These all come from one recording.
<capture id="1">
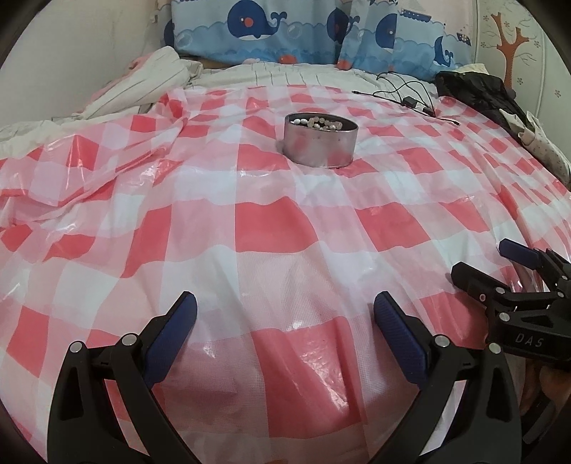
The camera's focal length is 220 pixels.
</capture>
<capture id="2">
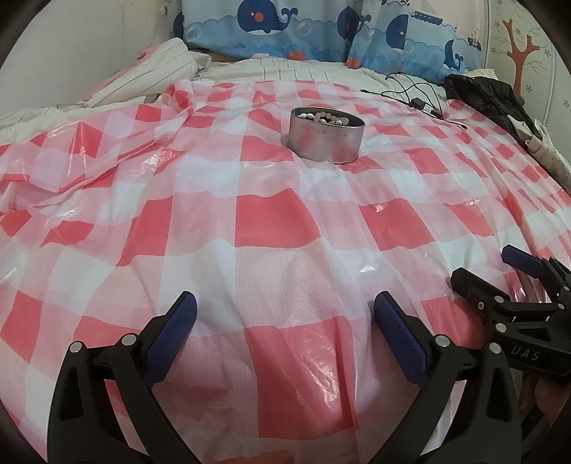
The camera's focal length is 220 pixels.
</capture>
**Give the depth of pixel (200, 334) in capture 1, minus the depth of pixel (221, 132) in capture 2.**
-5.0 inches.

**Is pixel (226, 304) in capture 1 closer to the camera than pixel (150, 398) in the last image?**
No.

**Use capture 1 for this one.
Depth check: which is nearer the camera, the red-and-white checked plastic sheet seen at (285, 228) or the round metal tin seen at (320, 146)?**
The red-and-white checked plastic sheet.

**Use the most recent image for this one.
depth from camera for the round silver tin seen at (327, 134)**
9.0 inches.

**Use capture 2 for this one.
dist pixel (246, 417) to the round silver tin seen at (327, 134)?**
10.2 inches.

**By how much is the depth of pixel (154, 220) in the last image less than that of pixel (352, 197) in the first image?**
2.2 inches.

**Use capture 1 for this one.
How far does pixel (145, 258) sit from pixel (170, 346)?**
3.5 inches.

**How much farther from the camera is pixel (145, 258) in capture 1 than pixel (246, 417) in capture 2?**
2.7 inches.

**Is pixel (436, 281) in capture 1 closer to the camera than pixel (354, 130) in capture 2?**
Yes.

